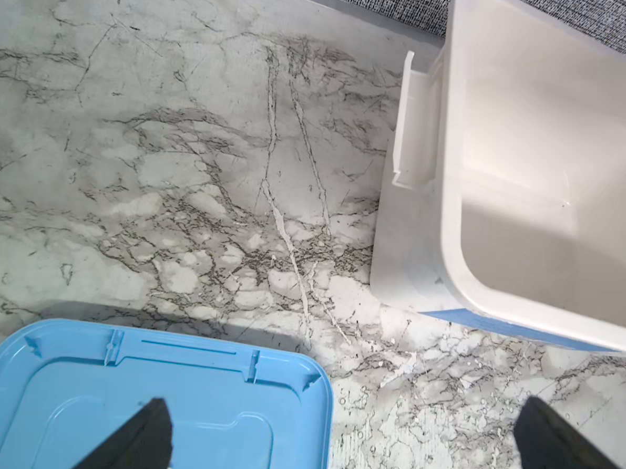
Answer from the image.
In this picture, how far from the camera is the desk at (42,112)? Give it in centimetres. Leave out the unit.
Answer: 32.3
distance the desk at (42,112) and point (187,304)
Give it in centimetres. Leave out the unit.
Answer: 20.1
I need the actual distance from point (375,2) to point (412,349), not the on-screen one. Give it in centimetres. Leave out the unit.
Answer: 42.4
How far are point (511,241) and point (228,100) from each other? Give it in centimetres. Leave out the unit.
Answer: 35.7
What distance is point (375,2) from the camera at? Give it in centimetres. Leave out the unit.
Answer: 46.8
Please verify whether the lens is less than 60 cm from point (187,304).
Answer: Yes
